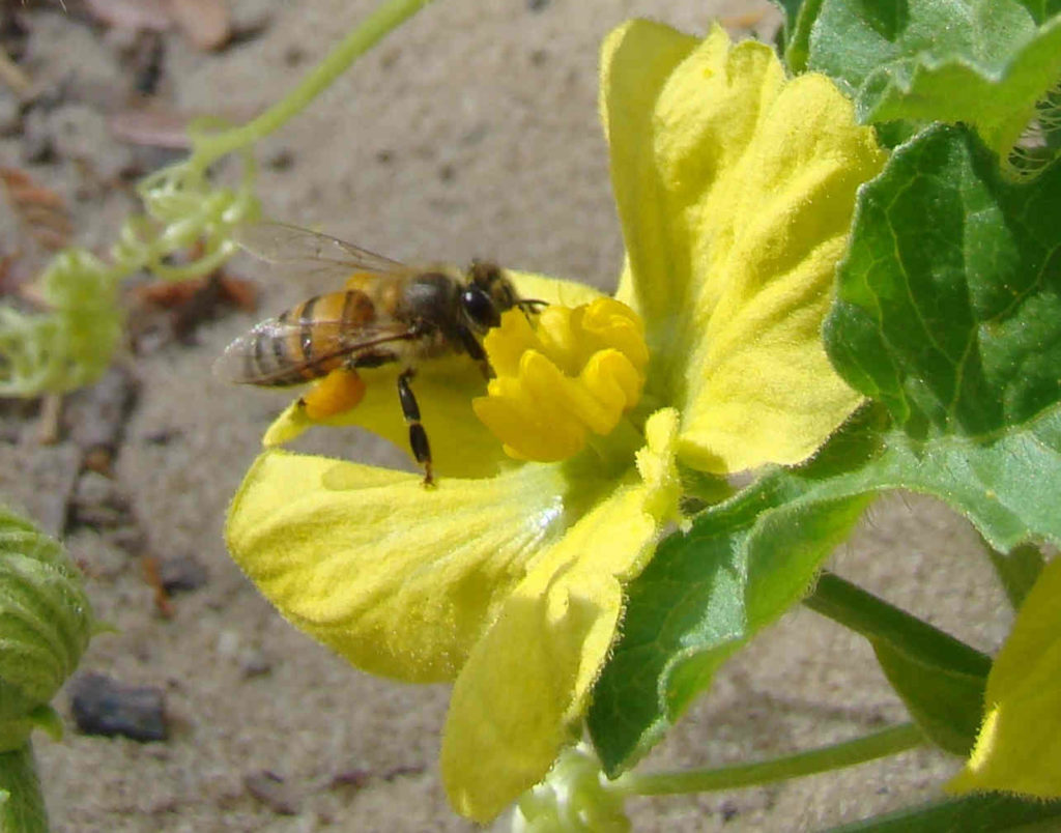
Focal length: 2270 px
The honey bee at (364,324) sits 10.0cm from the camera.
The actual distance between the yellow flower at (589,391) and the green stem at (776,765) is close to 2.0cm.
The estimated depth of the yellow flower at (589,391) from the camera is 8.7cm.
